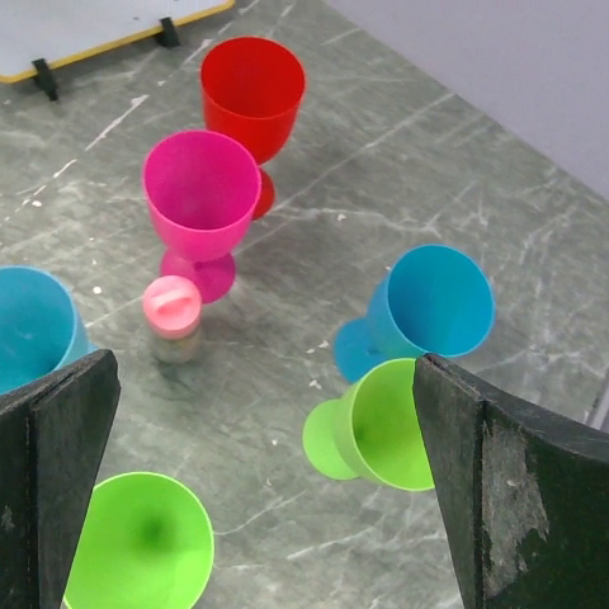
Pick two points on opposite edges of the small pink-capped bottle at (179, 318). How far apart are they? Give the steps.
True size ≈ 3.7 cm
Endpoints: (148, 320), (200, 318)
Size in pixels = √((200 − 148)² + (320 − 318)²) = 52 px
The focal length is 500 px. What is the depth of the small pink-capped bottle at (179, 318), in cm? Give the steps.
Distance = focal length × true size ÷ size in pixels = 500 × 3.7 ÷ 52 = 35.6 cm
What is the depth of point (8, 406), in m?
0.095
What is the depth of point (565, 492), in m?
0.073
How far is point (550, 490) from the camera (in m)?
0.077
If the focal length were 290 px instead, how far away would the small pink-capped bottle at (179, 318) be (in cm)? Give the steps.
Distance = focal length × true size ÷ size in pixels = 290 × 3.7 ÷ 52 = 20.6 cm
